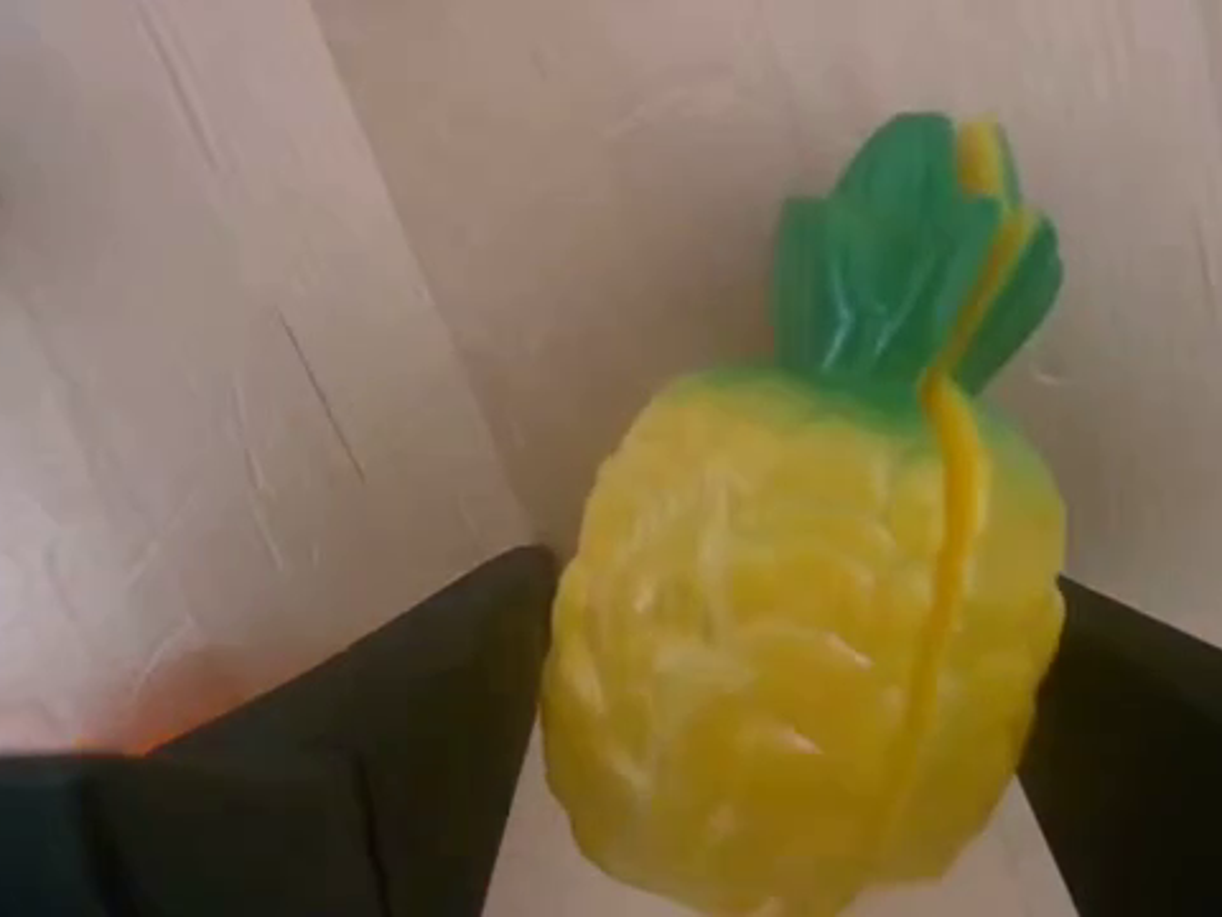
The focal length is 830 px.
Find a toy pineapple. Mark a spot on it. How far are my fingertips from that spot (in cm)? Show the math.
Where the fingertips would meet: at (771, 593), depth ≈ 10.9 cm
Toy pineapple: at (803, 645), depth ≈ 6.9 cm
Ahead = object depth − fingertip depth = 6.9 − 10.9 = -4.0 cm
Right of the fingertips ≈ -0.1 cm
Down from the fingertips ≈ -0.2 cm
Total distance = √(ahead² + right² + down²) = √((-4.0)² + (-0.1)² + (-0.2)²) = 4.0 cm
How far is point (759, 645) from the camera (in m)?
0.07
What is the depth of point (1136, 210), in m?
0.10
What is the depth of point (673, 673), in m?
0.07
